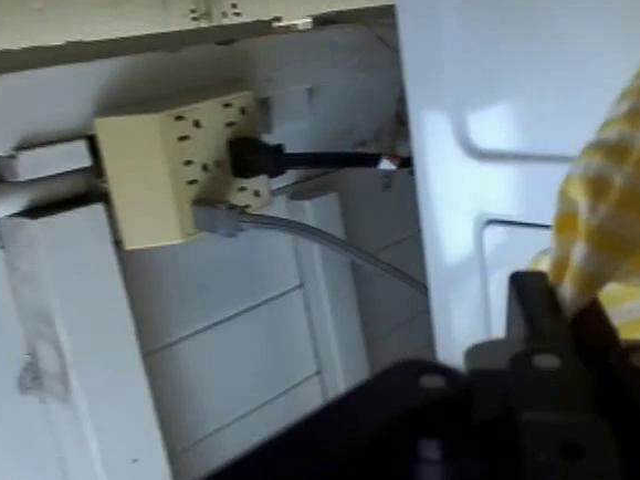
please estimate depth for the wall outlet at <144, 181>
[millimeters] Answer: 556 mm.
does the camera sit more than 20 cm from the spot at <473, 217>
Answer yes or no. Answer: Yes.
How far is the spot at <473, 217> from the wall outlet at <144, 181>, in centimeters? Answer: It comes to 22.5 cm.
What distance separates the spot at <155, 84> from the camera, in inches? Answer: Roughly 23.6 in.
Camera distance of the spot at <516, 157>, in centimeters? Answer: It's about 43.8 cm away.
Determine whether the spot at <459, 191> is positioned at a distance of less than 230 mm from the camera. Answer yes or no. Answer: No.
